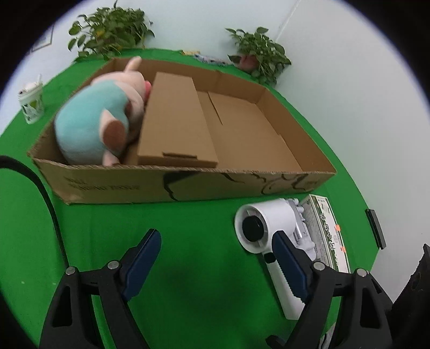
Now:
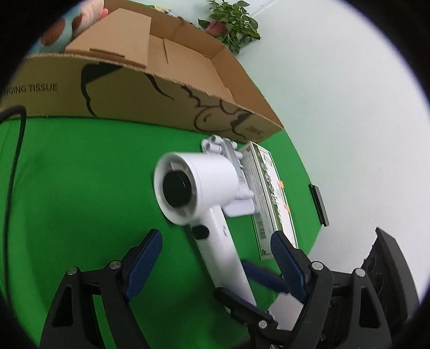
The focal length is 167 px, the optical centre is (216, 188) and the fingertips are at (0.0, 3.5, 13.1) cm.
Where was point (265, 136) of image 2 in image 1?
[322, 182]
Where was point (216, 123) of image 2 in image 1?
[279, 187]
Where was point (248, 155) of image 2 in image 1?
[309, 207]
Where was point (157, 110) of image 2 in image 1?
[231, 191]
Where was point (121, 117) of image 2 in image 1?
[200, 199]
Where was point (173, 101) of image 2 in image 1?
[244, 183]
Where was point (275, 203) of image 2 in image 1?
[332, 249]
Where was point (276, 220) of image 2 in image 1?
[333, 263]
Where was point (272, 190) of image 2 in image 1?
[330, 238]
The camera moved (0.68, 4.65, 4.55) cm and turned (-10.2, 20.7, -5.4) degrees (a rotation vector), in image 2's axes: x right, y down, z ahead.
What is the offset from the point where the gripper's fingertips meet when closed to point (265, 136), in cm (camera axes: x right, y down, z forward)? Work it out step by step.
Same point in image 1: (322, 182)
Lens distortion: too large to triangulate
Depth by eye ≈ 29.4 cm
Right of the camera ≈ 9.2 cm
Down from the camera ≈ -9.8 cm
Offset = (right, down, depth) − fingertips = (9.2, -9.8, 29.4) − (0.0, 3.5, 13.1) = (9.2, -13.3, 16.3) cm
Between the fingers? no
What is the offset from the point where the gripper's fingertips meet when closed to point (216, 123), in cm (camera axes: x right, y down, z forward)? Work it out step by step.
Same point in image 1: (279, 187)
Lens distortion: too large to triangulate
Depth by eye ≈ 21.4 cm
Right of the camera ≈ 0.0 cm
Down from the camera ≈ -8.8 cm
Offset = (right, down, depth) − fingertips = (0.0, -8.8, 21.4) − (0.0, 3.5, 13.1) = (0.0, -12.3, 8.3) cm
Between the fingers? no
